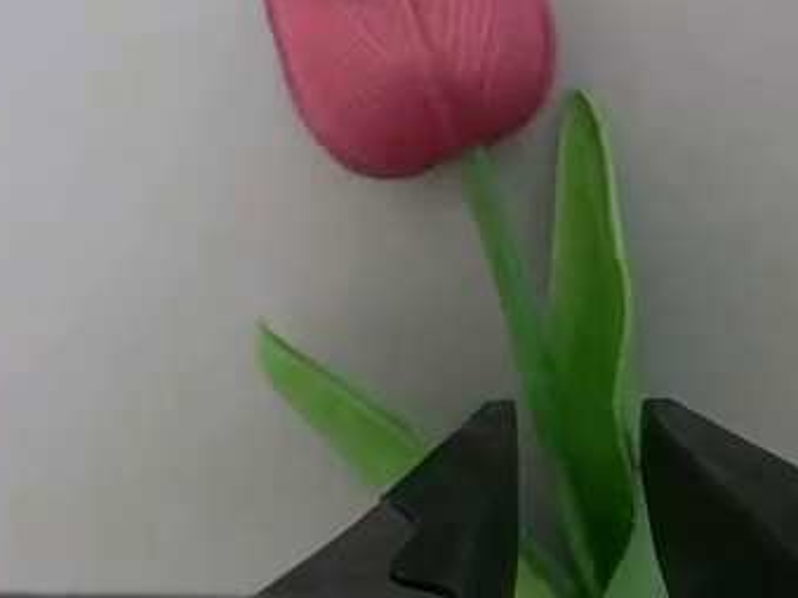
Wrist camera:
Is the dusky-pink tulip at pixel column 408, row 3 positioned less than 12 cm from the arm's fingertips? Yes.
